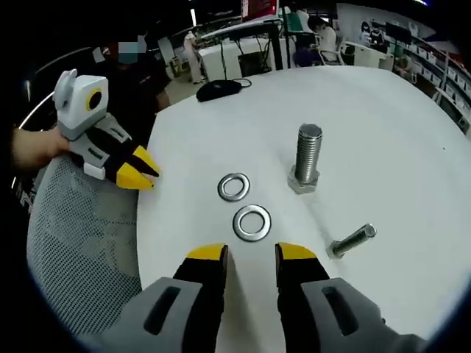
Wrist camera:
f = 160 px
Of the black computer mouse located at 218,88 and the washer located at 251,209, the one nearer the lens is the washer.
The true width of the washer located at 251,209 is 3.5 centimetres.
